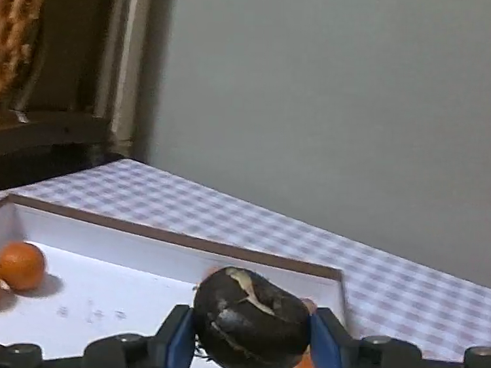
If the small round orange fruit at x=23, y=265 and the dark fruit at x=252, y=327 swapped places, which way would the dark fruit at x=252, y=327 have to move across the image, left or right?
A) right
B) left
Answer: B) left
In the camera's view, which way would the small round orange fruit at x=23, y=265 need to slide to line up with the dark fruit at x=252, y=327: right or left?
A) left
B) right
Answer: B) right
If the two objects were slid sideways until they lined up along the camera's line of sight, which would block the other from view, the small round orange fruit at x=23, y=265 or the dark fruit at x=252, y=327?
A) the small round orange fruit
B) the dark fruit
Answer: B) the dark fruit
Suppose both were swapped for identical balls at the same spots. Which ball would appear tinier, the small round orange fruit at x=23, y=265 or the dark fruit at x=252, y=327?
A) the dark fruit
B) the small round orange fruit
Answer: B) the small round orange fruit
